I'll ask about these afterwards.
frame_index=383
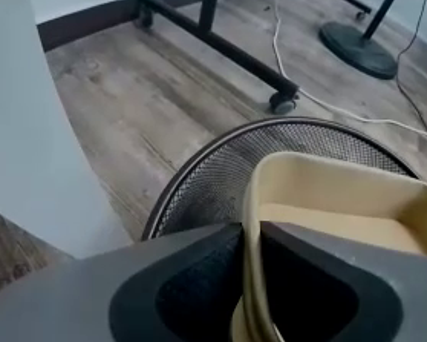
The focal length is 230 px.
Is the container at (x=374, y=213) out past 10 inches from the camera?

No

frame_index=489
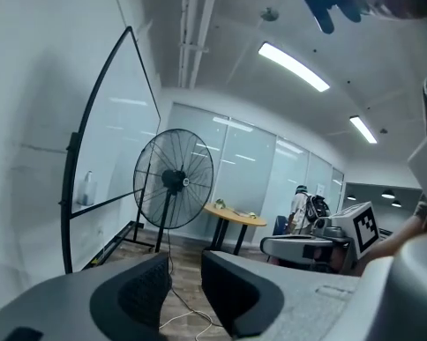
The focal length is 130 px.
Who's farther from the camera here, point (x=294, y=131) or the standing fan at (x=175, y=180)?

point (x=294, y=131)

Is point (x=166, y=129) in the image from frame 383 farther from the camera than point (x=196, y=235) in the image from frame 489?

No

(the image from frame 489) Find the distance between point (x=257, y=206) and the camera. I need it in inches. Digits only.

108.2

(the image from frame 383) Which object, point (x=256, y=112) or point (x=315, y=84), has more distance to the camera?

point (x=315, y=84)

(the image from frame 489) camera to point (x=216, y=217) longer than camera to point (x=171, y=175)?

Yes

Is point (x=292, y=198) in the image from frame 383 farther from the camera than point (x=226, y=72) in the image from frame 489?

No

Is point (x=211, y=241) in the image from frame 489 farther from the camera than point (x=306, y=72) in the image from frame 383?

Yes

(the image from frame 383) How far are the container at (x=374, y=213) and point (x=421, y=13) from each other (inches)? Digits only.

90.0

